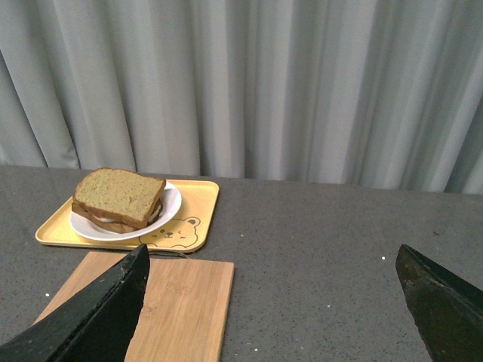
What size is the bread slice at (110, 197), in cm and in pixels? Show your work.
Actual span: about 14.7 cm
Endpoints: (75, 189), (160, 210)
Span in pixels = sqrt((160 - 75)^2 + (210 - 189)^2) = 88 px
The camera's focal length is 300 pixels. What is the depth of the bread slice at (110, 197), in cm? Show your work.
Distance from the camera = focal length * actual span / span in pixels = 300 * 14.7 / 88 = 50.1 cm
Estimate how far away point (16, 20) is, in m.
0.581
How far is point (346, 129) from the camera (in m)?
0.654
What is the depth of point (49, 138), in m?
0.719
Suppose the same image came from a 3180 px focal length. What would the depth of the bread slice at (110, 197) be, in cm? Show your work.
Distance from the camera = focal length * actual span / span in pixels = 3180 * 14.7 / 88 = 531.2 cm
